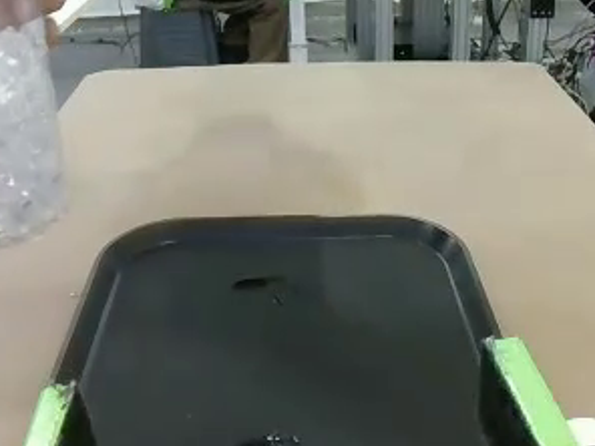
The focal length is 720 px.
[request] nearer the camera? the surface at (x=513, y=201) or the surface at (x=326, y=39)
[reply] The surface at (x=513, y=201).
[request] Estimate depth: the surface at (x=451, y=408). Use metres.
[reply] Around 0.40 m.
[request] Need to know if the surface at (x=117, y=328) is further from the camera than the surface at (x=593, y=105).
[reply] No.
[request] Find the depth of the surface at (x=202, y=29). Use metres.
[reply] Around 2.44 m.
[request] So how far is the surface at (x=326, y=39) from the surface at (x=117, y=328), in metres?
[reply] Around 3.07 m.
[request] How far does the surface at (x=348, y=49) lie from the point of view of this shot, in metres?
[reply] Around 3.20 m.
